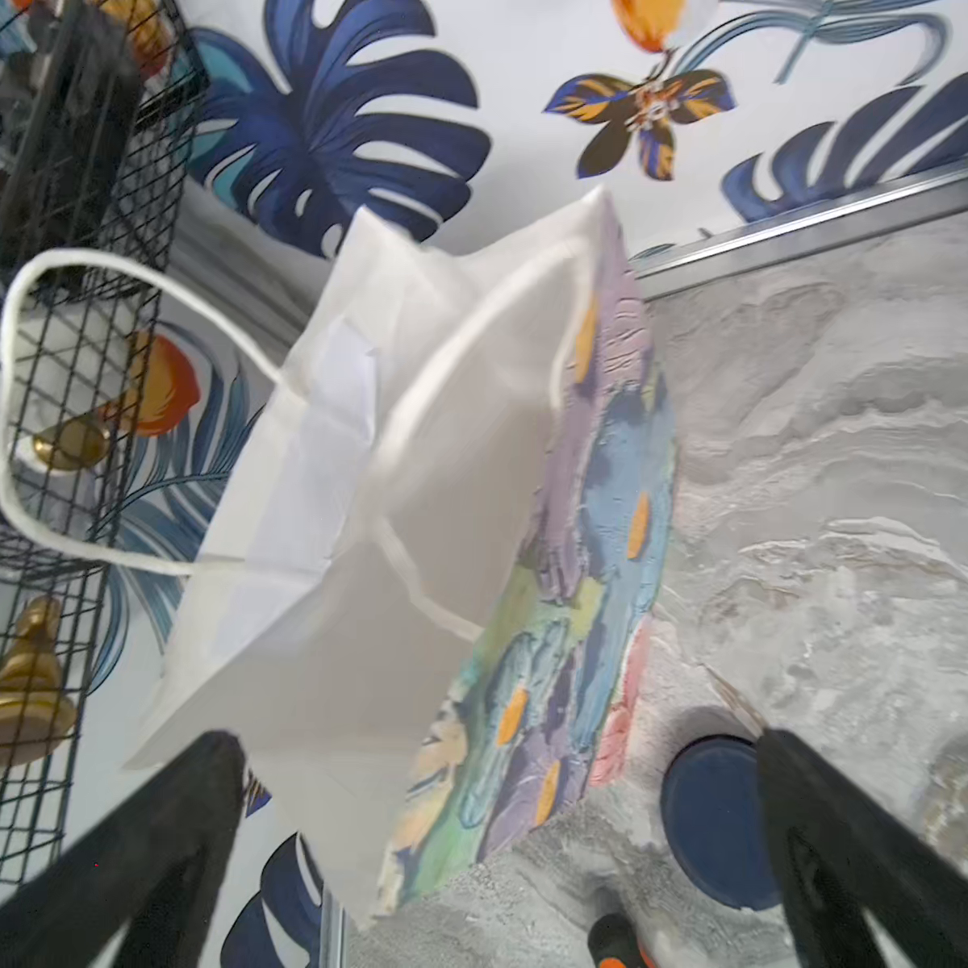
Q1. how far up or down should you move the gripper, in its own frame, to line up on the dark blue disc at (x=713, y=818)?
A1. 22.6 cm down

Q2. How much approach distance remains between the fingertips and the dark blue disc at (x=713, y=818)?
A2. about 12.8 cm

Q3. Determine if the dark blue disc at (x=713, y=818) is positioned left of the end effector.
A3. no

